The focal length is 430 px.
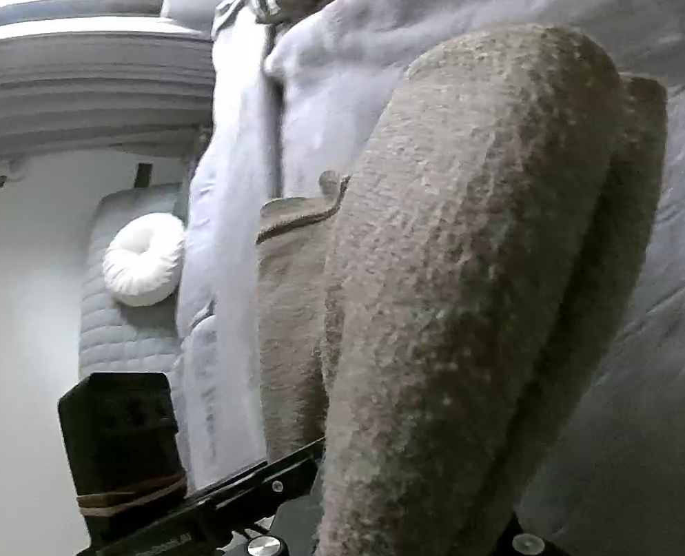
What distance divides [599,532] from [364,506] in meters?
0.151

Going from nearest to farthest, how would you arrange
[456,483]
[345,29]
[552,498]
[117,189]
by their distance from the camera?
[456,483] < [552,498] < [345,29] < [117,189]

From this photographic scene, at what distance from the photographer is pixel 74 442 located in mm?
151

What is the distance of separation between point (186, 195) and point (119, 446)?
73.08 inches

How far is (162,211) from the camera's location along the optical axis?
1.776 m

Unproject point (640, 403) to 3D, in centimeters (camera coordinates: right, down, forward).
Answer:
(12.0, 4.6, 13.4)

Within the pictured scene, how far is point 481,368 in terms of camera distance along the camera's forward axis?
0.197 ft

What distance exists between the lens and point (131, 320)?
60.59 inches

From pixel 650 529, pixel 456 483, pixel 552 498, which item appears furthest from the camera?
pixel 552 498

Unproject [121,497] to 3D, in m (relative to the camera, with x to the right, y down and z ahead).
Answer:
(-0.099, 0.087, 0.146)

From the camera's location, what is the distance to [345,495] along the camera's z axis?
6.4 cm

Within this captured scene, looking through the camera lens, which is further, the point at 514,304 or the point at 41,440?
the point at 41,440

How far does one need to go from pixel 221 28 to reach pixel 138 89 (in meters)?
0.991

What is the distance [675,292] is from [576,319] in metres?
0.106

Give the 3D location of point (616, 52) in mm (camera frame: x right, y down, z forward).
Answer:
(117, -112, 144)

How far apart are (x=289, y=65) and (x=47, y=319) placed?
1.799m

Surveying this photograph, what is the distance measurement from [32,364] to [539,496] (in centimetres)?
211.6

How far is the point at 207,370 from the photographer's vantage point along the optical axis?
3.526ft

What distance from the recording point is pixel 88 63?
1.508 m

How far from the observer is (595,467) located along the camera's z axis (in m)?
0.147

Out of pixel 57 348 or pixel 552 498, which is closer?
pixel 552 498

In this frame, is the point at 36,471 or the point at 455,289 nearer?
the point at 455,289

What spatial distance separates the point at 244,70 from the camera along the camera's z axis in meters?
0.781
